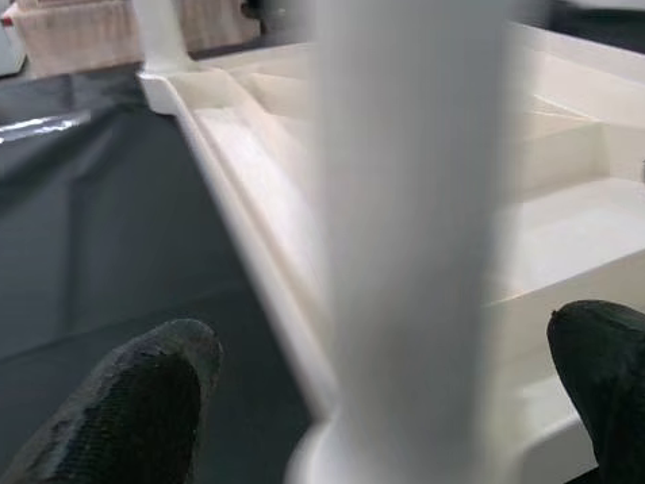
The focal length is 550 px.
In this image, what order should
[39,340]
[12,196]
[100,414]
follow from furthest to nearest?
[12,196]
[39,340]
[100,414]

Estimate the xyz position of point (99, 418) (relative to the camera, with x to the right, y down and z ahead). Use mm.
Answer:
(-27, 21, 69)

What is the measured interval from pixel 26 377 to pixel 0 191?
246mm

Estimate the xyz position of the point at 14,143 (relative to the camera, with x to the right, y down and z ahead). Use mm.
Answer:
(-293, -93, 558)

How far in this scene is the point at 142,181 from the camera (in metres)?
0.455

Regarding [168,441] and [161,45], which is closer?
[168,441]

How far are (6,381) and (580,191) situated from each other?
0.319 meters

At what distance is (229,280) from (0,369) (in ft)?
0.394

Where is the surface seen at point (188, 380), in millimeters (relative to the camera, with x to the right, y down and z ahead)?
(-20, 21, 86)

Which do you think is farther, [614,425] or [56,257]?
[56,257]

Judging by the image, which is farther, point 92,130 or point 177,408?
point 92,130

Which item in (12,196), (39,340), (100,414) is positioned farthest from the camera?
(12,196)

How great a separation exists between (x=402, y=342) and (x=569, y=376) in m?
0.031

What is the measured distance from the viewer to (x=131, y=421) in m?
0.071

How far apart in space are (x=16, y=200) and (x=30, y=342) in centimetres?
19.1

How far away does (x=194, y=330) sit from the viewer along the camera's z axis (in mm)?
97

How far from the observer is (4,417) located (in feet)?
0.834

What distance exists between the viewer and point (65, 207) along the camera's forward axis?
1.412 feet

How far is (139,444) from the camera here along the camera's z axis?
0.070 metres

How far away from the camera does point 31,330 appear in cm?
30.6

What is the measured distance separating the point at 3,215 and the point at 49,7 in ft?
4.008

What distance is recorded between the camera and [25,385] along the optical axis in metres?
0.270

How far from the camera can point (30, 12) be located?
140.3 centimetres
